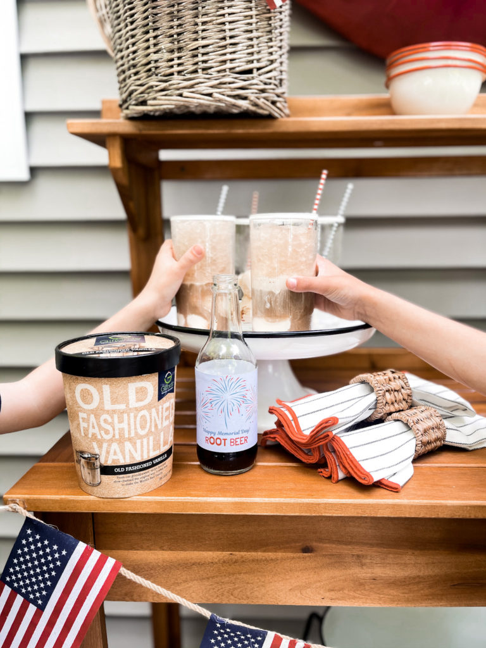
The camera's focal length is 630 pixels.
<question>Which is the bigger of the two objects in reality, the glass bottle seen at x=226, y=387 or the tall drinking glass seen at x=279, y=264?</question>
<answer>The glass bottle.</answer>
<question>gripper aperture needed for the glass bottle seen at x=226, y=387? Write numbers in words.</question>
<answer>Three inches.</answer>
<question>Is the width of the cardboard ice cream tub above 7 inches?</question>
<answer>No.</answer>
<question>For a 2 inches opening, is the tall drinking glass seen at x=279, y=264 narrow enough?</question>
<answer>No.</answer>
